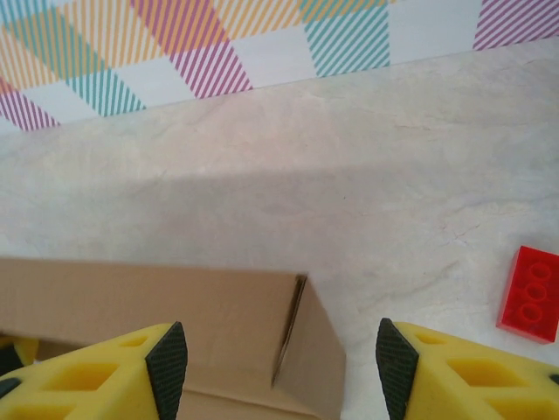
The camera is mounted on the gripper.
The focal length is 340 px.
Input: Which one is more in the foreground, the point at (65, 117) or the point at (348, 252)?
a: the point at (348, 252) b: the point at (65, 117)
Output: a
Input: distance from camera to the point at (451, 37)?
a: 22 centimeters b: 13 centimeters c: 37 centimeters d: 62 centimeters
Output: c
Input: Estimate the camera's range to the red brick located at (528, 293).
a: 39 centimeters b: 25 centimeters c: 16 centimeters d: 60 centimeters
Output: b
Input: Does the point at (281, 213) lie beyond 70 centimeters of the camera?
a: No b: Yes
Output: a
Input: Does the camera see the point at (512, 251) at a greater distance than the point at (431, 35)?
a: No b: Yes
Output: a
Input: What's the distance to the point at (331, 224) from the camera position?
a: 22 centimeters b: 34 centimeters
Output: b
Input: The red brick located at (528, 293) is how far from the point at (348, 252)?
a: 10 centimeters b: 14 centimeters
Output: b
